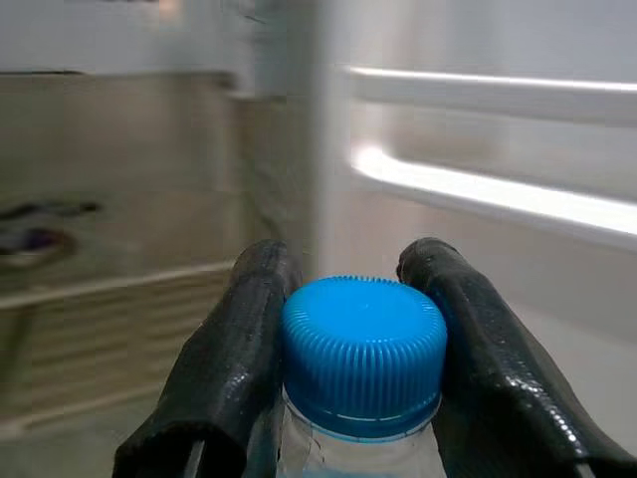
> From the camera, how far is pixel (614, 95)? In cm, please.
16 centimetres
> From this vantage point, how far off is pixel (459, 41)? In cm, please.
20 centimetres
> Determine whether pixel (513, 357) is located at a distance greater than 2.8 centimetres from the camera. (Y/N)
Y
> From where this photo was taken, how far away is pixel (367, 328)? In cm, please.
6 centimetres
